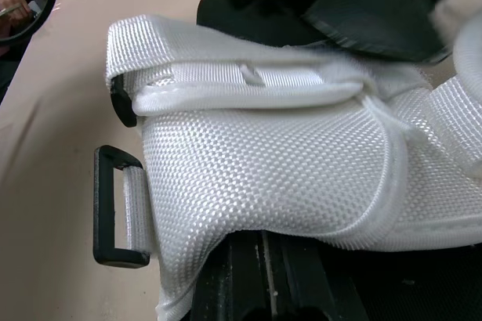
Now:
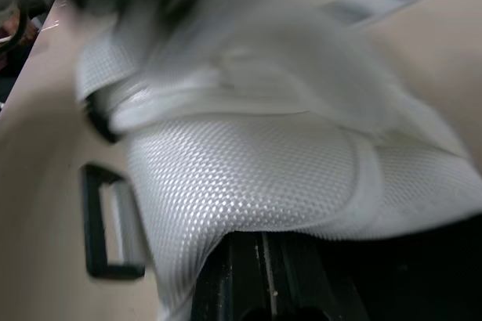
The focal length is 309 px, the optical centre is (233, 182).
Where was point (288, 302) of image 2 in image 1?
on the gripper
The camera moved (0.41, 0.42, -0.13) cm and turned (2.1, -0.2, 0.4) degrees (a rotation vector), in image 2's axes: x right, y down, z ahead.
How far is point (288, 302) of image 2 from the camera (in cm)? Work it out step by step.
Same point in image 1: it moves with the camera, so can't triangulate
Estimated depth ≈ 5.7 cm
